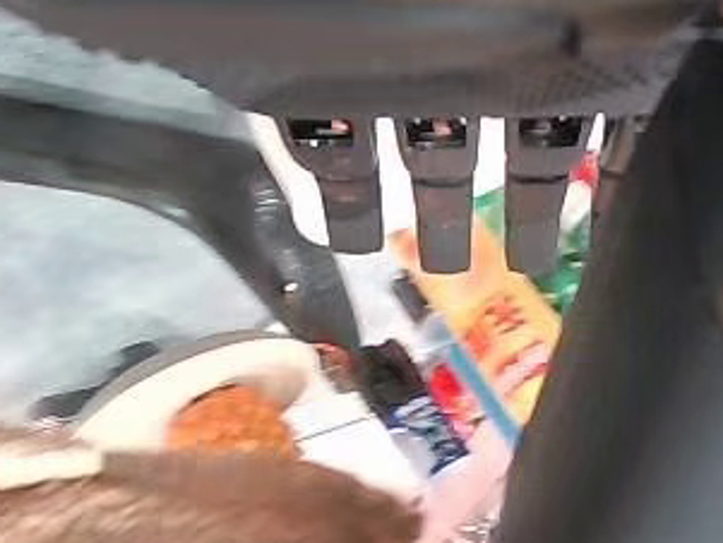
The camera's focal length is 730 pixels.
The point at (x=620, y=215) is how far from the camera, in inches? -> It's 2.5 inches away.
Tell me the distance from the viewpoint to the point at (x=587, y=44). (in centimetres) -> Roughly 6.3 centimetres.
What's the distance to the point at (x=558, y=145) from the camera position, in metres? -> 0.132 metres, roughly.
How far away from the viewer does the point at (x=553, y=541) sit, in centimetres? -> 7.3 centimetres.
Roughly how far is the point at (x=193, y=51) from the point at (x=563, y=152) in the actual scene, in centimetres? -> I'd say 8.3 centimetres.
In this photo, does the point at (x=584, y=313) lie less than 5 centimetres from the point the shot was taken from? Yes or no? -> no
